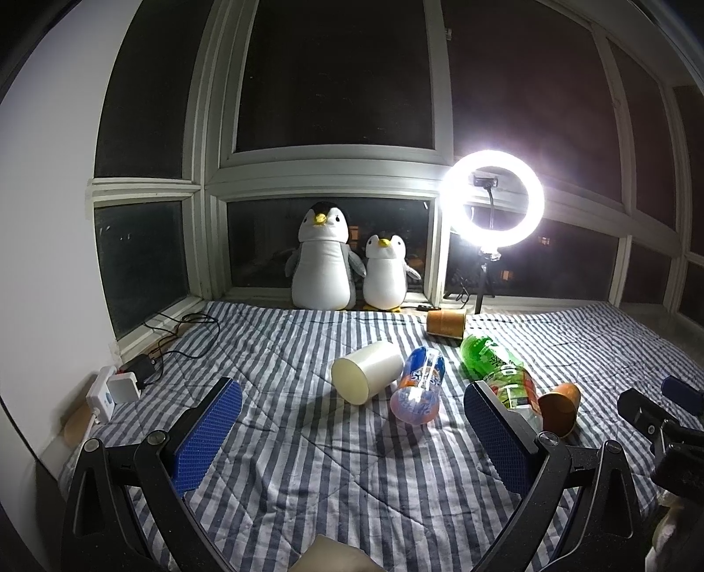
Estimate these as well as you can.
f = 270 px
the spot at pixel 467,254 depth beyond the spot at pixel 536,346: 0.229 metres
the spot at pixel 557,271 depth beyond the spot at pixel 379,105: 0.158 metres
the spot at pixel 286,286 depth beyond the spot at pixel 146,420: 0.568 metres
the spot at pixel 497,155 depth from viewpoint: 0.473 metres
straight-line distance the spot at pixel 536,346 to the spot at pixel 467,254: 0.343 metres
